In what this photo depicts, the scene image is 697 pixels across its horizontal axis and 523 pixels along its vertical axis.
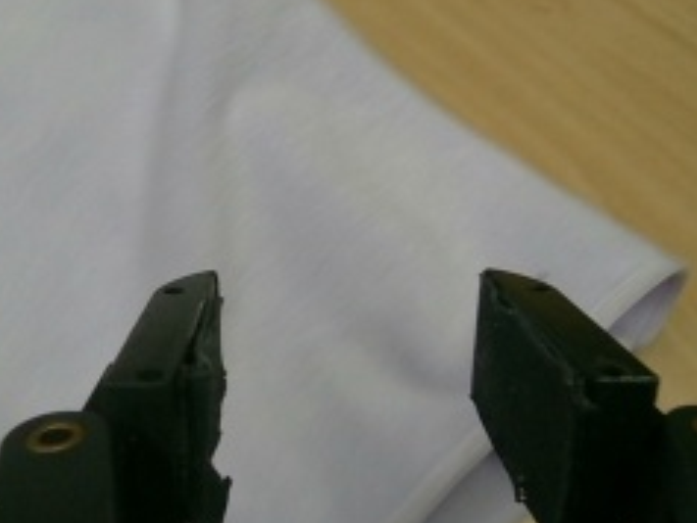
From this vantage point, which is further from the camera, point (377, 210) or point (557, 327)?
point (377, 210)

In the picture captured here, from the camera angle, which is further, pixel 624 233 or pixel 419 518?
pixel 624 233

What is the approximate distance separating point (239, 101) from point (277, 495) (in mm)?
157

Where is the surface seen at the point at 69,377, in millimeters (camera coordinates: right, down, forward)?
(-91, 38, 199)

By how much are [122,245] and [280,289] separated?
60 millimetres

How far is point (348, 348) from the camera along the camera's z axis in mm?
216

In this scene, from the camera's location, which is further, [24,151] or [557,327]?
[24,151]

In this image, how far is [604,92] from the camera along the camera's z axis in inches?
11.35

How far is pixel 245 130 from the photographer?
25.6 cm

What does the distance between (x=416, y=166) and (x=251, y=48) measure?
9.1 cm

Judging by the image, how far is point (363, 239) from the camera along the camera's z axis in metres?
0.238

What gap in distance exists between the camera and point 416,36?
11.55 inches

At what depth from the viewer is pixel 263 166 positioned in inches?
9.77

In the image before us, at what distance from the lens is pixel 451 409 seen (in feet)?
0.691

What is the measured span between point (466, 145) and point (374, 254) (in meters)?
0.066

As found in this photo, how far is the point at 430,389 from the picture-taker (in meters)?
0.213

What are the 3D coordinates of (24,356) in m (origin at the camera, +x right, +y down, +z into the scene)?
(-0.106, 0.031, 0.201)

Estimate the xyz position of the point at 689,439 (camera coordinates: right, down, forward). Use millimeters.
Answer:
(35, 18, 68)

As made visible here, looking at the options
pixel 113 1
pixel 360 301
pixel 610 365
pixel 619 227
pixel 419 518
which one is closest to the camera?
pixel 610 365

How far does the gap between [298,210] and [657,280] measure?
0.133 meters

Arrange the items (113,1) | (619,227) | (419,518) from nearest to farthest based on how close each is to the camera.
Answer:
1. (419,518)
2. (619,227)
3. (113,1)

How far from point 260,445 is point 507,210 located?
12.9 cm

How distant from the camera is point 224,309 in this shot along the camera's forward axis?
0.712 feet
